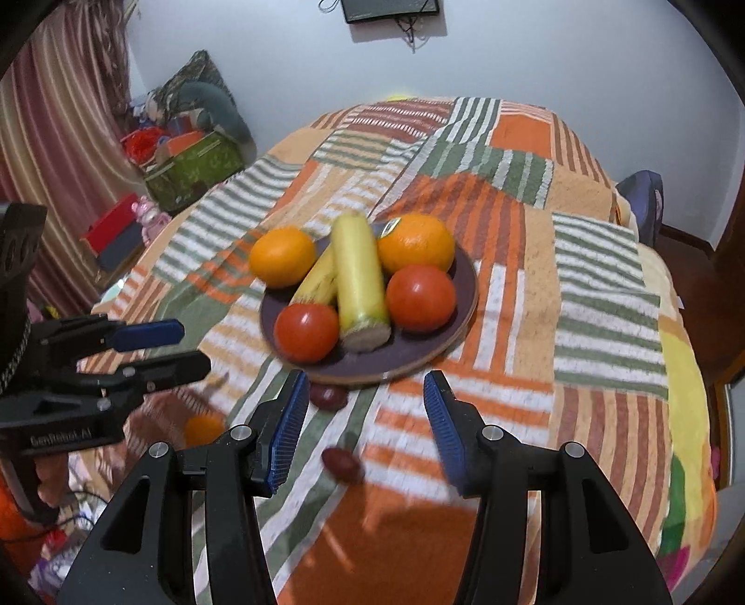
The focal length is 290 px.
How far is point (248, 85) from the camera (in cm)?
110.1
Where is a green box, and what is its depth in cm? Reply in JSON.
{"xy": [213, 158], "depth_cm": 126.0}
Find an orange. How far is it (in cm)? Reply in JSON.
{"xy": [412, 238], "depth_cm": 21.8}
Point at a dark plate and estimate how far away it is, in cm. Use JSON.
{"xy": [407, 352], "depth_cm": 19.9}
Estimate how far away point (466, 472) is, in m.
0.06
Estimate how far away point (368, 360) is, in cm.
20.5
